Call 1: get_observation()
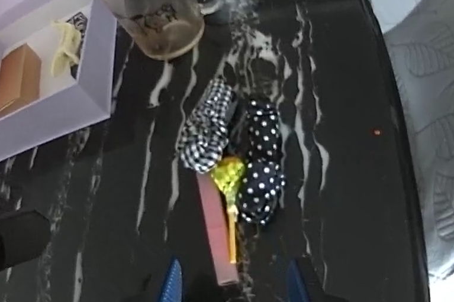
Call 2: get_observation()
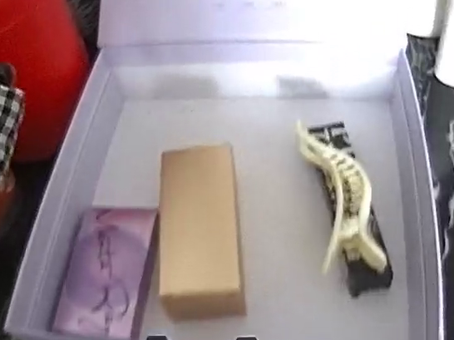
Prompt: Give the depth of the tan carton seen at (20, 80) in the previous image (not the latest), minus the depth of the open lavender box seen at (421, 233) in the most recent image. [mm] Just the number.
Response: 92

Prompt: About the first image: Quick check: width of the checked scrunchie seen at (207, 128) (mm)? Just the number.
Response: 33

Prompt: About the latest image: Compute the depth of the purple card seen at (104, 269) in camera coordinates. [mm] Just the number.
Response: 308

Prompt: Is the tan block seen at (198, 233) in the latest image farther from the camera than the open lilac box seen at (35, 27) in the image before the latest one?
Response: Nope.

